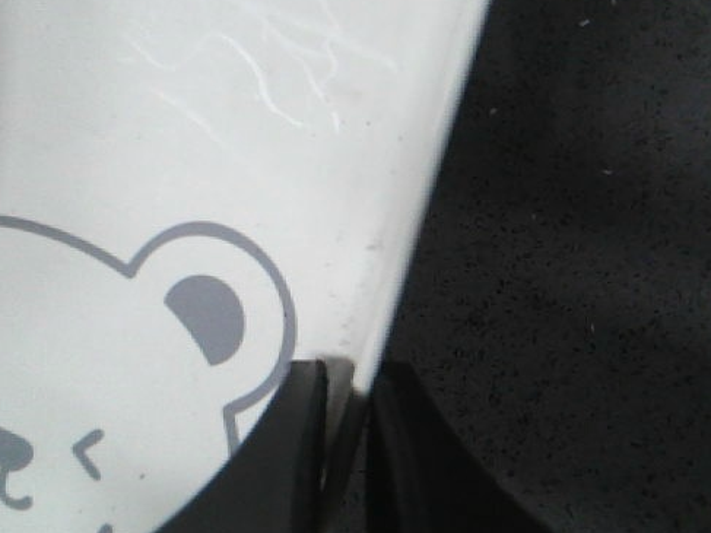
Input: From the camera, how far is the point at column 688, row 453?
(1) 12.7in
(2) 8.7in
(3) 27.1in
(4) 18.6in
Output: (2) 8.7in
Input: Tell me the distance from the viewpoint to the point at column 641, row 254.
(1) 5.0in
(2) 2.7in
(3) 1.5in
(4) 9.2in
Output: (4) 9.2in
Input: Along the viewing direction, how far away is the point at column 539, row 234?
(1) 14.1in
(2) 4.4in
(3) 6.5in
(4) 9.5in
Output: (4) 9.5in
